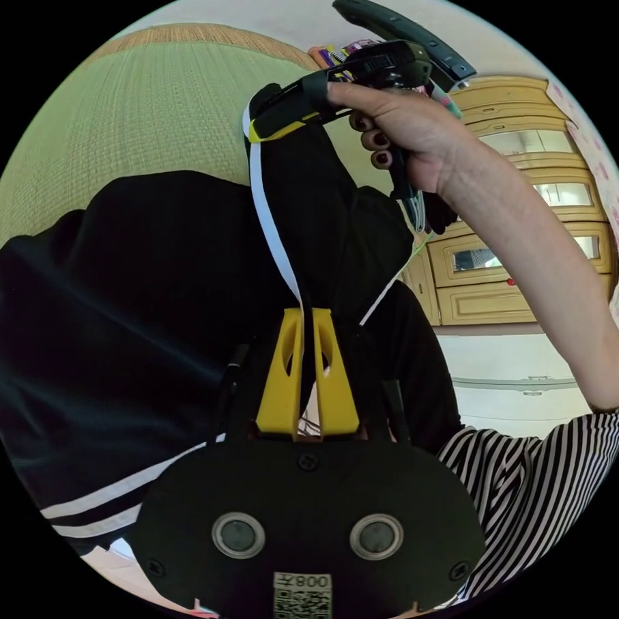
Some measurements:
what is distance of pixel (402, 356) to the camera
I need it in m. 0.39
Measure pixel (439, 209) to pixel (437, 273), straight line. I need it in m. 1.31
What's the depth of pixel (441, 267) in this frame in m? 1.65
